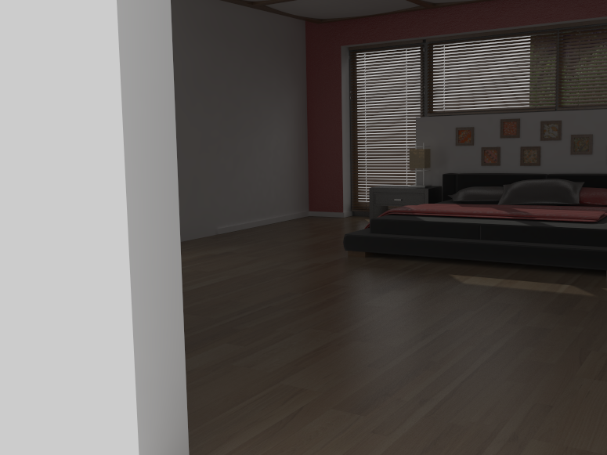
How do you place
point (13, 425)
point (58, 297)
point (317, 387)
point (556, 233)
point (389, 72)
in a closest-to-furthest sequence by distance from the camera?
point (58, 297), point (13, 425), point (317, 387), point (556, 233), point (389, 72)

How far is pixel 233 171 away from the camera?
757cm

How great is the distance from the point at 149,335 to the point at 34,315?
1.35 feet

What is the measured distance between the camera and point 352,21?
27.4ft

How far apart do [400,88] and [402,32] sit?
66 cm

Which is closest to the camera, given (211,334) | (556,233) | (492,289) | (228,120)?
(211,334)

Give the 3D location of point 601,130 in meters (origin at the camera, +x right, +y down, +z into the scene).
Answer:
(2.93, -0.96, 7.00)

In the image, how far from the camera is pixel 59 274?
6.34 feet

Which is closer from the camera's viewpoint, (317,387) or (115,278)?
(115,278)

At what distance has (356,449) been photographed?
2.24 metres

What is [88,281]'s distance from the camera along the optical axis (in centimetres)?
187

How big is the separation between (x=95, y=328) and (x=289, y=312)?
7.13ft

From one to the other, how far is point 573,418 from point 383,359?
0.88m

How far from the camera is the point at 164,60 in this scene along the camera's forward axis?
72.9 inches

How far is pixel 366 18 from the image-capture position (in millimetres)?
8252

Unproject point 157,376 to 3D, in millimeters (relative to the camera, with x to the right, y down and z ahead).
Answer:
(-400, 409, 1893)

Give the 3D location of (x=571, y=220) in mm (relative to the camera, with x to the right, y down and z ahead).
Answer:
(2003, -54, 5327)

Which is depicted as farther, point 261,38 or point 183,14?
point 261,38

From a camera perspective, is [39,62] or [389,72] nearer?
[39,62]

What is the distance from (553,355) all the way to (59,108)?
7.79 ft

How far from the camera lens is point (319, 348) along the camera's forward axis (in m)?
3.31

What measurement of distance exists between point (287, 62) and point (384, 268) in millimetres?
3923

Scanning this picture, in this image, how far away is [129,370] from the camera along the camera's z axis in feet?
6.00
